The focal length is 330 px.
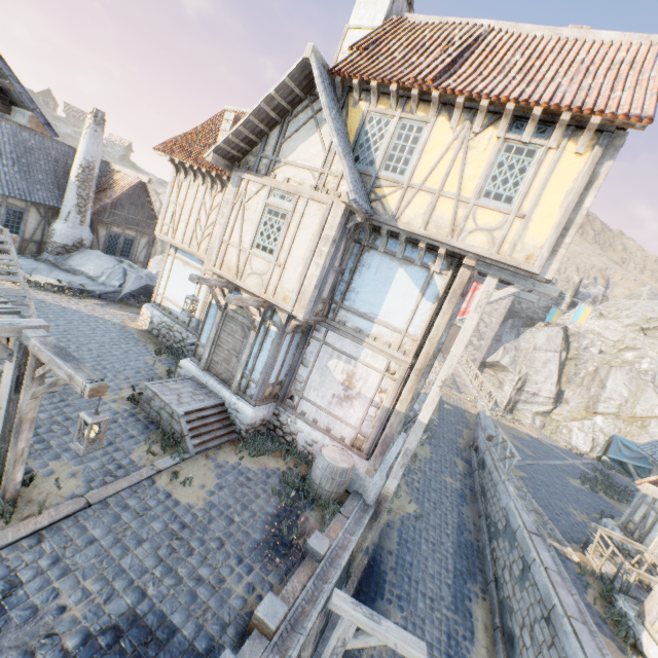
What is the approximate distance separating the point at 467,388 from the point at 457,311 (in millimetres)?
19469

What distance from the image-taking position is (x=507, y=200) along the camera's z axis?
7.05 metres

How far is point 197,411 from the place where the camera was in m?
8.85

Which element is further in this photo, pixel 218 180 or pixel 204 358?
pixel 218 180

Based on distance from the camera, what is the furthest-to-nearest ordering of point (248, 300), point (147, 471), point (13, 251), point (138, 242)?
1. point (138, 242)
2. point (13, 251)
3. point (248, 300)
4. point (147, 471)

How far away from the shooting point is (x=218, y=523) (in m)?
6.62

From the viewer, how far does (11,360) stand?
5.11 meters

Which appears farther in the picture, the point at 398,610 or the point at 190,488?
the point at 398,610

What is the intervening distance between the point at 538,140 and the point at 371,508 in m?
9.39

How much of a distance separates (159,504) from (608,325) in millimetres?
45086

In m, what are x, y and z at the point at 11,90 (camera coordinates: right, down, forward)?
(-5.40, -4.06, 5.61)

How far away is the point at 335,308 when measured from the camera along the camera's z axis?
9.38 metres

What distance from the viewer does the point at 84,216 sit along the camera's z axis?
1675cm

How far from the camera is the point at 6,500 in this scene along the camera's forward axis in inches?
211

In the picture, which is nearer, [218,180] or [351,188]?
[351,188]

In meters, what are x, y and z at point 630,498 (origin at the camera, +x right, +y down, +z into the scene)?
(16.02, 8.98, 17.47)

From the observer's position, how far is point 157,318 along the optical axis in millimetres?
13781

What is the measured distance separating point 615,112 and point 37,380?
10.7 meters

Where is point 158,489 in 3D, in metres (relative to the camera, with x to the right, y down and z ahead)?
(-3.54, 3.35, 6.84)

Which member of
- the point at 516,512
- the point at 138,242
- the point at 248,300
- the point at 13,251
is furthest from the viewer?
the point at 138,242

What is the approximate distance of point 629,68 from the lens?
7051mm

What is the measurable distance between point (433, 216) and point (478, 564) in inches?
477

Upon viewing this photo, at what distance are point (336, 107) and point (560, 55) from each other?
17.8 feet
